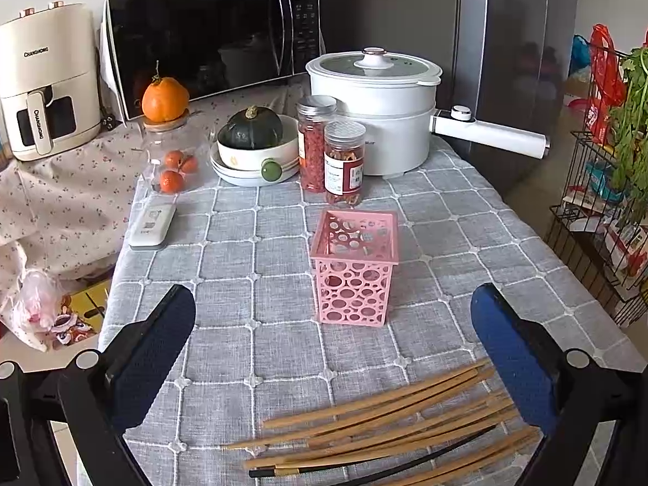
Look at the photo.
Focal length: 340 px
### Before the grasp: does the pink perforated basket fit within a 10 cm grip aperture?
Yes.

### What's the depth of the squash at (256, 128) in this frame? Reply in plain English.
54.3 cm.

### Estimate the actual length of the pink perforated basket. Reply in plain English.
close to 11.9 cm

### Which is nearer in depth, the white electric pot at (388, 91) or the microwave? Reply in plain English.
It looks like the white electric pot is nearer.

